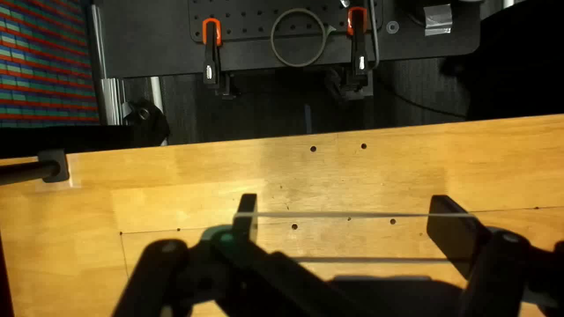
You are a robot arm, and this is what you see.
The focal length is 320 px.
Say which is nearer to the lens: the spot at (237, 52) or the spot at (257, 109).
spot at (237, 52)
Depth-wise, the spot at (378, 167) or the spot at (305, 79): which comes first?
spot at (378, 167)
How much distance separates the camera from the tape roll @ (300, 62) (mm)?
537
What's the camera depth reading for the spot at (321, 190) (mm)?
524
